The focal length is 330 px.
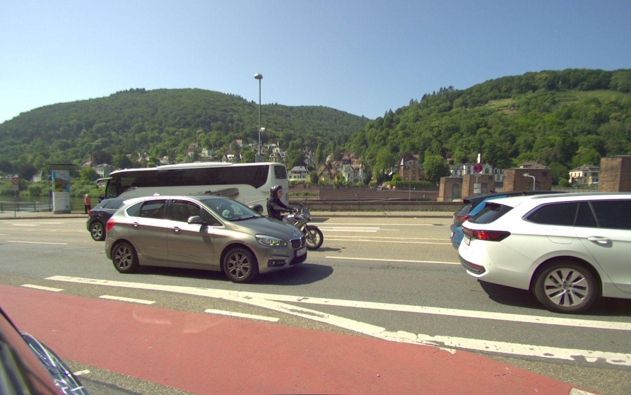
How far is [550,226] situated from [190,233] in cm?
555

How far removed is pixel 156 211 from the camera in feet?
26.2

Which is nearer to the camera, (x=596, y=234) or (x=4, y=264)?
(x=596, y=234)

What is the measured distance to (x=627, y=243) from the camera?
3843mm

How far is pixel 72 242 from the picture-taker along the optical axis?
11.5 meters

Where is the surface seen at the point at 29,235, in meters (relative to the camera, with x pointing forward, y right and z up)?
(14.30, -12.27, -1.66)

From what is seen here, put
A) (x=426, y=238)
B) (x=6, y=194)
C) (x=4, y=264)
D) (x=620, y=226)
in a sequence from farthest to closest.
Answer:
(x=6, y=194), (x=426, y=238), (x=4, y=264), (x=620, y=226)

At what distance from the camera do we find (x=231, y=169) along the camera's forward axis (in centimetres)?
2022

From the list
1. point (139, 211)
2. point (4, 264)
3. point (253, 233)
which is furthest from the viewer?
point (4, 264)

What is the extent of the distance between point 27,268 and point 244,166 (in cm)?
1339

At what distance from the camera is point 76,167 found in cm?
2938

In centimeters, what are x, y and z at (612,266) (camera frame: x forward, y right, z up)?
(384, 354, -80)

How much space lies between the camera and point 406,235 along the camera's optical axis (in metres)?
12.4

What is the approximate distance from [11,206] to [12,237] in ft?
83.0

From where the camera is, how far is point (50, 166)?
27.7 m

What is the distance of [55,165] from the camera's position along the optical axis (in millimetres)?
27723

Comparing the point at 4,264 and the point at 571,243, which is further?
the point at 4,264

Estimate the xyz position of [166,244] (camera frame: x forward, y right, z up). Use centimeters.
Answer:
(624, -274, -88)

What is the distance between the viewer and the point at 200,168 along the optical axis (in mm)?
20816

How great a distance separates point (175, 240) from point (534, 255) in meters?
5.68

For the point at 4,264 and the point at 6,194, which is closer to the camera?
the point at 4,264

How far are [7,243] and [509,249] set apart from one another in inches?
589

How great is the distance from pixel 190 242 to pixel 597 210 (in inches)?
238
